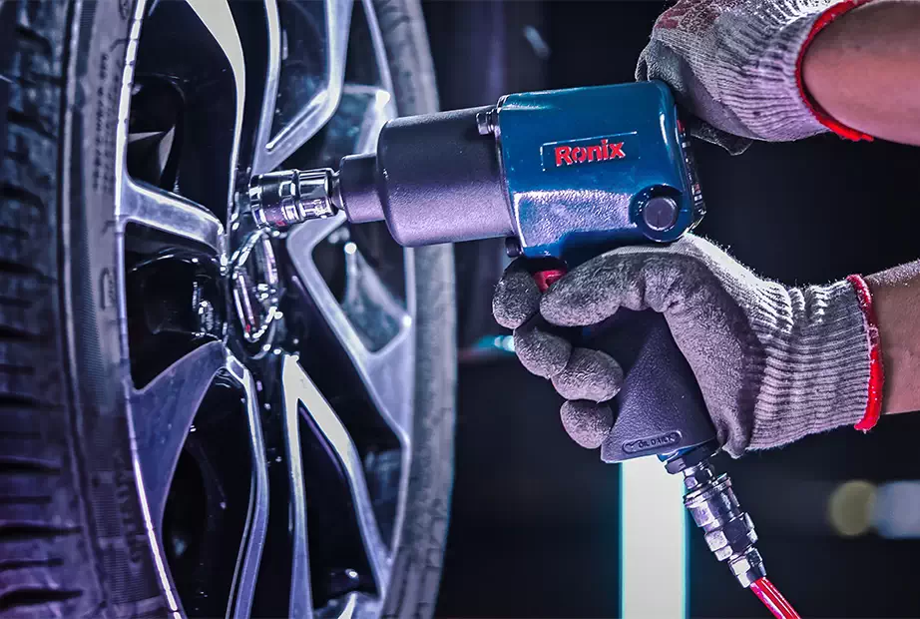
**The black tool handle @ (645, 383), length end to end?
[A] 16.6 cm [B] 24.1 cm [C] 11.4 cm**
[C] 11.4 cm

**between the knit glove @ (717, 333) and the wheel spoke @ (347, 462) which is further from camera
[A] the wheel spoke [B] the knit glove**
[A] the wheel spoke

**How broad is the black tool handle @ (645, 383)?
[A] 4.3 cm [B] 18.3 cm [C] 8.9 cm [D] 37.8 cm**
[A] 4.3 cm

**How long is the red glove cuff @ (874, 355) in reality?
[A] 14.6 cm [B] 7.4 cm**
[B] 7.4 cm

